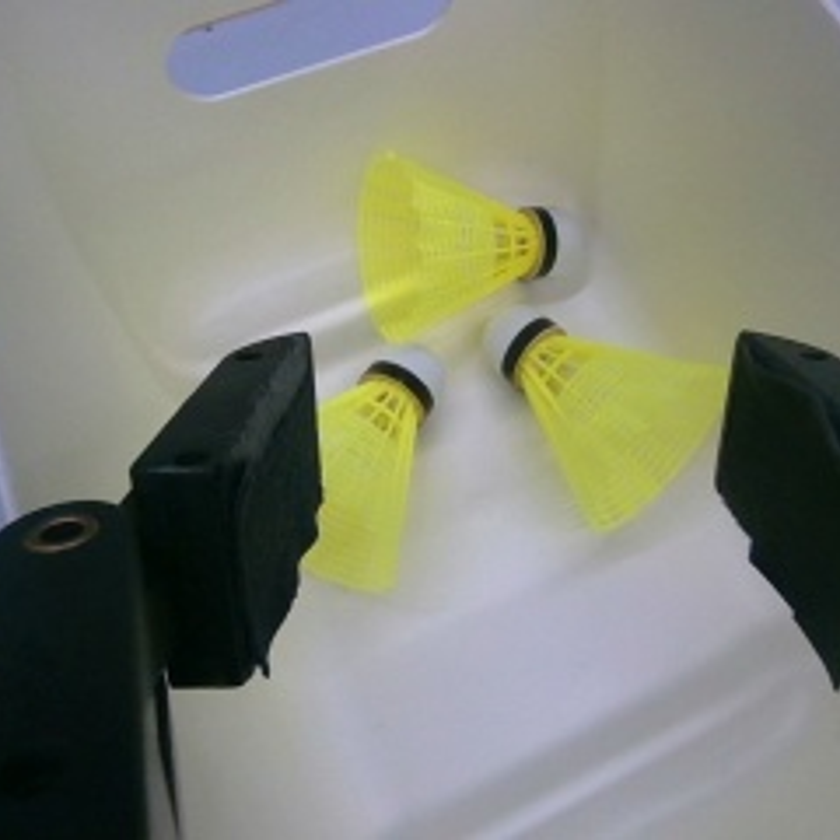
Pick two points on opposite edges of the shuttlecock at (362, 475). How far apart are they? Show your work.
True span ≈ 7.5 cm
Endpoints: (338, 581), (390, 356)
Span in the image = √((390 - 338)² + (581 - 356)²) = 231 px
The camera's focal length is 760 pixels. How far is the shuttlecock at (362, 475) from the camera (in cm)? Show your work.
Distance = focal length × true span / span in the image = 760 × 7.5 / 231 = 24.7 cm
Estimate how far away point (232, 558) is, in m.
0.077
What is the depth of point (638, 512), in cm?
27.2
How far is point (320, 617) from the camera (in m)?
0.255
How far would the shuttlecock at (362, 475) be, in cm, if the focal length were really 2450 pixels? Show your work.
Distance = focal length × true span / span in the image = 2450 × 7.5 / 231 = 79.5 cm
